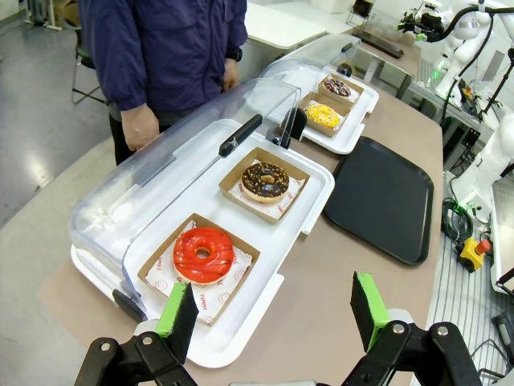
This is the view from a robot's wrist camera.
In camera coordinates, the tray @ <382, 195> has a depth of 65 cm.
To fit around the red-glazed donut, the fingers should spread 9 cm.
Along the camera's viewing axis, the red-glazed donut is 43 cm out.
